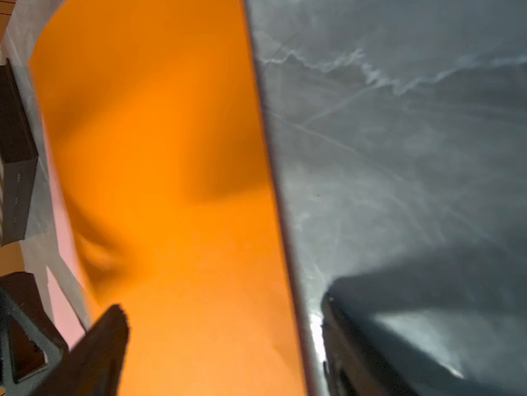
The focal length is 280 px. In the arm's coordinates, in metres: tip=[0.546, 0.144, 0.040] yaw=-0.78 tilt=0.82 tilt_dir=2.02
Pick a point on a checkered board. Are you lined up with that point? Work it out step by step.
Checkered board: at (8, 146)
Going straight down, the gripper lands at: (273, 282)
Gap right in the image ~ -0.383 m
Gap up in the image ~ 0.004 m
Image right, in the arm's axes = (cos(yaw), sin(yaw)) = (cos(-0.78), sin(-0.78)) = (0.711, -0.703)
Image up, in the arm's axes = (-sin(yaw), cos(yaw)) = (0.703, 0.711)
Move = gap right * image right + gap up * image up = -0.383 * (0.711, -0.703) + 0.004 * (0.703, 0.711) = (-0.270, 0.272) m
New position = tip + move = (0.546, 0.144) + (-0.270, 0.272) = (0.276, 0.416) m
Length of the move = sqrt((-0.270)**2 + 0.272**2) = 0.383 m
Lined up (within 0.02 m)? 0.383 >= 0.02, so no
